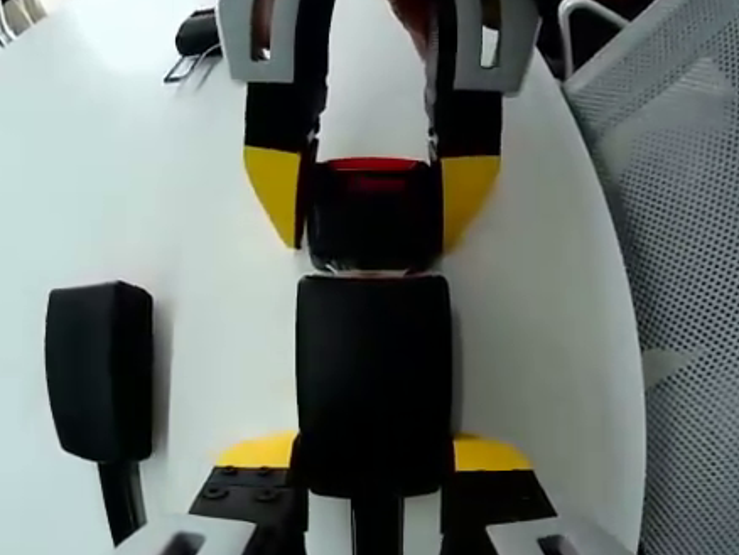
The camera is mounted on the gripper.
Operator: Where along the depth axis is the surface at (609, 378), counting from the camera?
Robot: about 12.8 cm
Operator: Tell me how far into the scene the surface at (93, 346) sits, measured from the camera.
Robot: about 10.3 cm
Operator: How far off is the surface at (140, 24) from whoever took this picture?
Robot: about 23.3 cm
Operator: At what distance from the camera does the surface at (616, 112) appear?
Robot: about 16.5 cm
Operator: Looking at this photo, would you say the surface at (191, 221) is nearer to the camera than the surface at (307, 319)?
Robot: no
Operator: What's the depth of the surface at (486, 452) in this frame?
Robot: about 8.7 cm
Operator: What is the Euclidean distance between the surface at (616, 112) and the surface at (307, 319)?
Robot: about 21.4 cm
